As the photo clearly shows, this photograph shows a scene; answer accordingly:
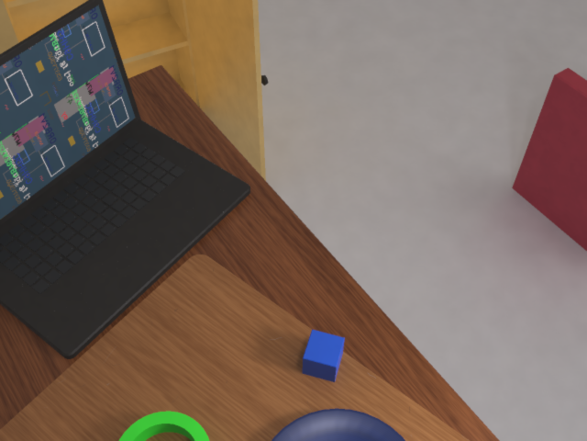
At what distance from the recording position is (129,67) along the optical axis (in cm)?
231.6

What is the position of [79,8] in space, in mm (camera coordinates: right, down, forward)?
(-276, -273, 901)

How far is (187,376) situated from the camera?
81.6 centimetres

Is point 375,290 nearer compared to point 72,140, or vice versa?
point 72,140

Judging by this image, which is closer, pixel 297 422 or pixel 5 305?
pixel 297 422

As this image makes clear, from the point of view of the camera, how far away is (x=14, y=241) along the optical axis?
92.3 cm

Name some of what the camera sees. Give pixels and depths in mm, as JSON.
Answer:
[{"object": "block", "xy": [323, 356], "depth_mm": 790}]

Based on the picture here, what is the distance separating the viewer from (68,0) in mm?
2049

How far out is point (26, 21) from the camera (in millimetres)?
2038

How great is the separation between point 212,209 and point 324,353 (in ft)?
0.91

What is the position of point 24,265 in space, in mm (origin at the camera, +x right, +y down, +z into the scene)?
(-347, 57, 900)

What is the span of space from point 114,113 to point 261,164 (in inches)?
40.01

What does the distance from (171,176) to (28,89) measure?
0.22 metres

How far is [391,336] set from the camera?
2.788 ft

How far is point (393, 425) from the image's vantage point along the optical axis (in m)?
0.78

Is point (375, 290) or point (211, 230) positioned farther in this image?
point (375, 290)

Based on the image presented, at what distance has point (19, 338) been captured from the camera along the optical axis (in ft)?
2.78

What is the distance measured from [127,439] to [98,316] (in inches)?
6.71
